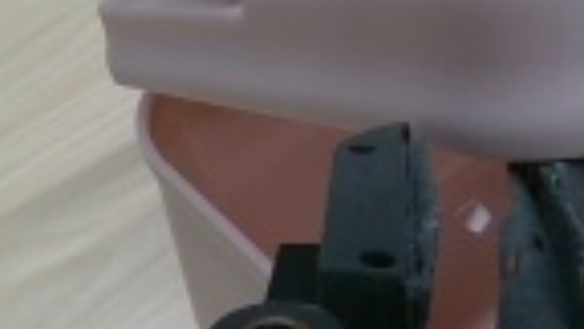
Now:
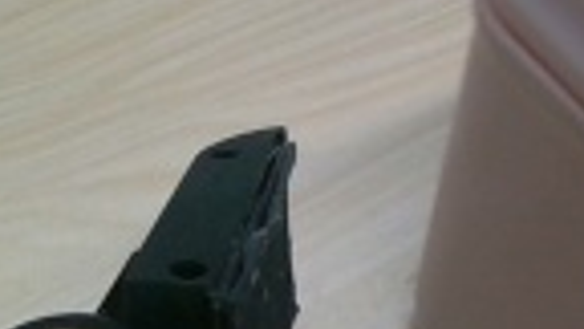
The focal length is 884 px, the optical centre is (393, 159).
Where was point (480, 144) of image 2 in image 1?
[188, 238]
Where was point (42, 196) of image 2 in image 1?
out of view
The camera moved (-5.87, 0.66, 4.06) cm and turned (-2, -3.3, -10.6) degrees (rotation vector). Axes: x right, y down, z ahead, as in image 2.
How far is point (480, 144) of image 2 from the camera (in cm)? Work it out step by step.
Same point in image 1: (188, 238)
Lens distortion: small
Corrected for the turn = (188, 238) rotated by (2, 3.3, 10.6) degrees = (233, 173)
Shift in x = 233 - 480 = -247 px
Pixels from centre = 233 - 393 = -160 px
Depth = (focal length * move right - pixels from centre * move ahead) / shift = (884 * (-5.87) - (-160) * 4.06) / (-247) = (-5189.08 - (-649.6)) / (-247) = -4539.48 / (-247) = 18.4 cm
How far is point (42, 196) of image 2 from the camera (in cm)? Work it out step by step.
Same point in image 1: out of view, so can't triangulate
Depth ~ 27.3 cm
